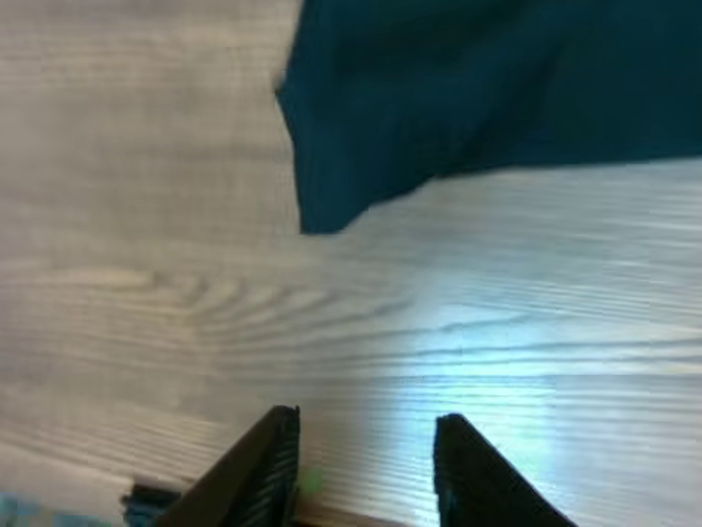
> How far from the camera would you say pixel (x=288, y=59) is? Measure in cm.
26.8 centimetres
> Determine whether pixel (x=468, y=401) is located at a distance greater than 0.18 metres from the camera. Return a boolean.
True
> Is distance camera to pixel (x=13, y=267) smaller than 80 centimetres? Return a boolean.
True
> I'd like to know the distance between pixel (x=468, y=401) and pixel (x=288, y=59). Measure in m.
0.237 metres
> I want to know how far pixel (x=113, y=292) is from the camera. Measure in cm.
36.4 centimetres
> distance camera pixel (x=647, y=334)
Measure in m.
0.260 metres
